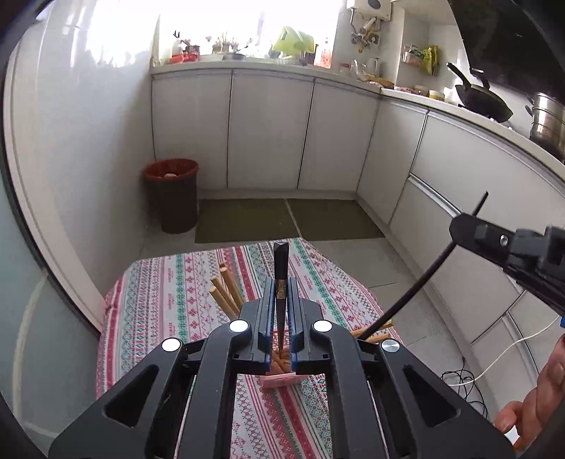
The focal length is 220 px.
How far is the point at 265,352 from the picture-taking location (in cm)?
6.9

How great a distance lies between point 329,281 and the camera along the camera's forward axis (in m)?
0.502

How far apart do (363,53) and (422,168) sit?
3.850 feet

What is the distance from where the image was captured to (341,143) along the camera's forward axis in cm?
111.7

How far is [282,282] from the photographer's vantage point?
4.59 inches

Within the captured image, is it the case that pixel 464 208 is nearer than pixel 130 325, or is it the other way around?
pixel 130 325

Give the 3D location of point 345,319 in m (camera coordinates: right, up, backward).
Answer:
(0.131, -0.185, -0.415)

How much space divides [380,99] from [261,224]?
3.175 ft

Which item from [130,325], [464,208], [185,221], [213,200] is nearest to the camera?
[130,325]

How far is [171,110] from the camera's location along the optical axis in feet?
2.718

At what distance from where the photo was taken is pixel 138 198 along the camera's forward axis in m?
0.792

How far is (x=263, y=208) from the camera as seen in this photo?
1.209 m

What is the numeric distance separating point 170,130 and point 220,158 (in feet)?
1.018

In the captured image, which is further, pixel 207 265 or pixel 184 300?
pixel 207 265

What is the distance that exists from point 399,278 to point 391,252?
0.181 m

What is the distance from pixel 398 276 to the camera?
89.2 cm

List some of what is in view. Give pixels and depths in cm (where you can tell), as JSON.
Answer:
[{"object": "dark chopstick", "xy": [281, 261], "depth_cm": 11.2}, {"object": "red liner", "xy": [154, 170], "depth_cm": 86.6}, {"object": "pink holder", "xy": [279, 381]}]

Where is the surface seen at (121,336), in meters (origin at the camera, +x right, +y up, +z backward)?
(-0.313, -0.205, -0.300)
